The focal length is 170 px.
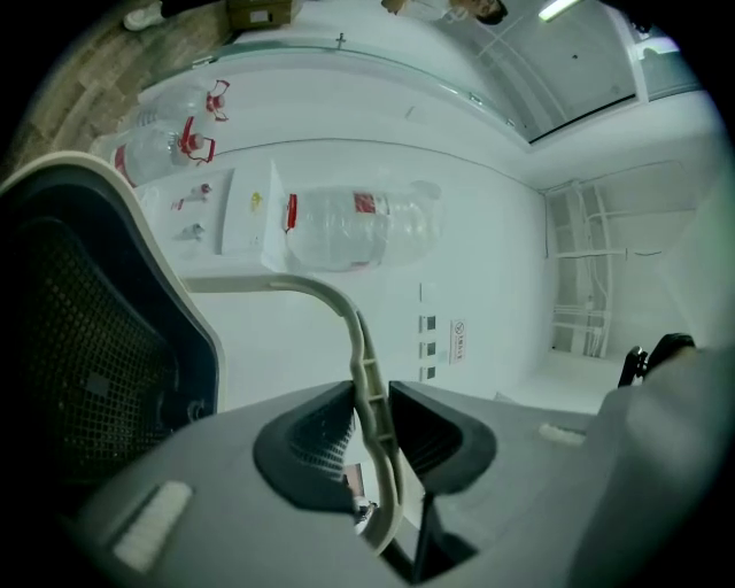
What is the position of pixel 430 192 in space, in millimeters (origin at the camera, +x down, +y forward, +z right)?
(-312, 472, 184)

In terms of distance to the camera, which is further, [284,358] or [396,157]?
[396,157]

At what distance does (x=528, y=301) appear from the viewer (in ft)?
3.442

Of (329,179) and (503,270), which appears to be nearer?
(329,179)

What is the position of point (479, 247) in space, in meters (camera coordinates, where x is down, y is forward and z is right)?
(-0.262, 0.865, 0.614)

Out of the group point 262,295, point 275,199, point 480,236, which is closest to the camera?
point 275,199

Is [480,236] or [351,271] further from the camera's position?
[480,236]

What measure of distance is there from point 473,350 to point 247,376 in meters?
1.111

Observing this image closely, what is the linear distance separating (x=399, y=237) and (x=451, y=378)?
80.8cm

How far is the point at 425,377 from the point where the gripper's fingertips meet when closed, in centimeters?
81.1

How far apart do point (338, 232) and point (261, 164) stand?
26.2cm

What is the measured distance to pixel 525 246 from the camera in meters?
1.024

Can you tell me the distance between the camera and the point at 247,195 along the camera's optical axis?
0.310 meters

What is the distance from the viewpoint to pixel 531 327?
107.6 centimetres

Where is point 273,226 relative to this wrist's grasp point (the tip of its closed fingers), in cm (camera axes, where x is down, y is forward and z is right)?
(-20.9, 24.8, -23.1)

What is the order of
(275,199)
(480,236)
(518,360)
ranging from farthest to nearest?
(518,360), (480,236), (275,199)

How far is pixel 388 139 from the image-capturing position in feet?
2.212

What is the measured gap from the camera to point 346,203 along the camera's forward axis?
1.356 ft

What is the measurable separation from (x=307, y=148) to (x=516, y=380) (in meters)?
1.988

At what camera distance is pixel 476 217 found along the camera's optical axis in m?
0.855

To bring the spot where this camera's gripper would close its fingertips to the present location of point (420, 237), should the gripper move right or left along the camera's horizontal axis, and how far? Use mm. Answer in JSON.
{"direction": "right", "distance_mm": 142}

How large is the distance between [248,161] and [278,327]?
0.533 meters

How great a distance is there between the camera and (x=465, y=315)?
2.779ft

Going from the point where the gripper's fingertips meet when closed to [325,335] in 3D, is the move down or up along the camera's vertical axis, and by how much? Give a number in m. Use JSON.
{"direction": "down", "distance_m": 0.108}

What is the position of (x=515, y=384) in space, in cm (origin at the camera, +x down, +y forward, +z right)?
(72.0, 105.1, 115.4)

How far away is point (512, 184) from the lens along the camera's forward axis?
98.9 cm

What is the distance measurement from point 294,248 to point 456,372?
96.8 centimetres
